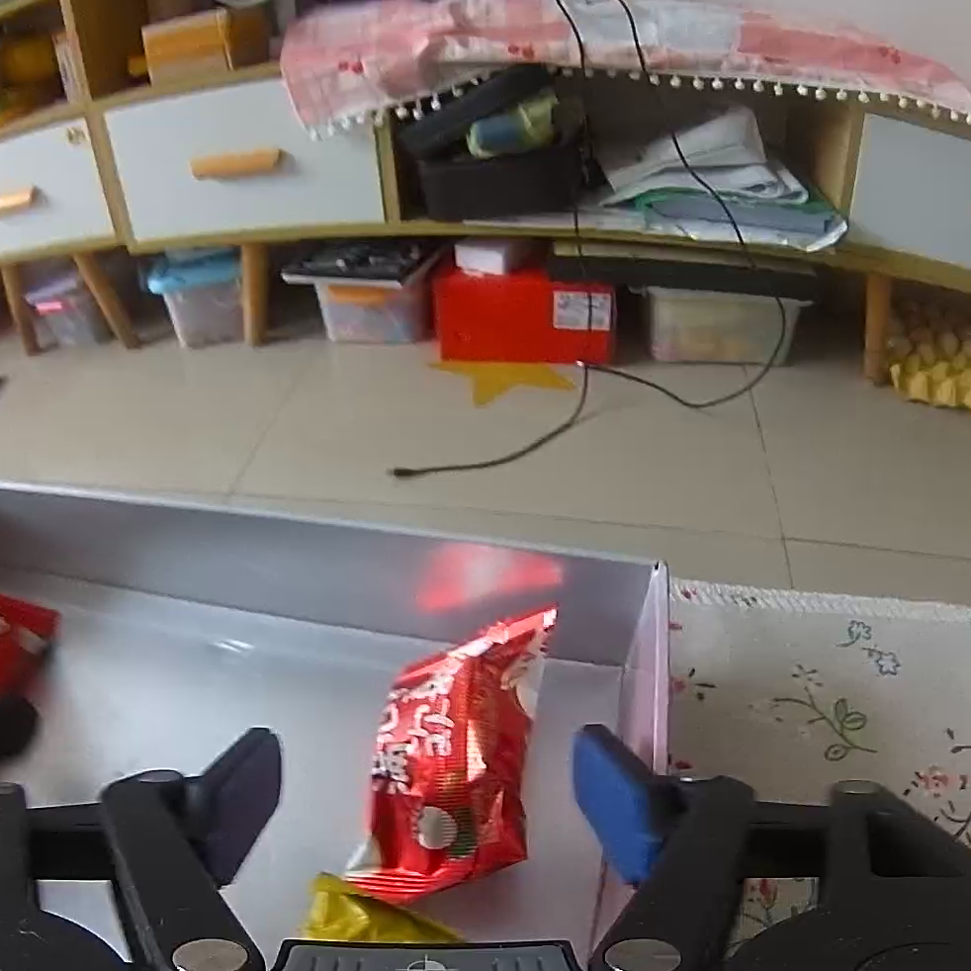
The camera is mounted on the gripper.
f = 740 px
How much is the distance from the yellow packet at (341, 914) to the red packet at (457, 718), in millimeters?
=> 52 mm
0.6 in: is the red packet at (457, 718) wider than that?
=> yes
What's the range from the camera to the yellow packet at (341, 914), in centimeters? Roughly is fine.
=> I'd say 15 cm.
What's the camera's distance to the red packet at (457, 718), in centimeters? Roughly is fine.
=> Depth: 17 cm.
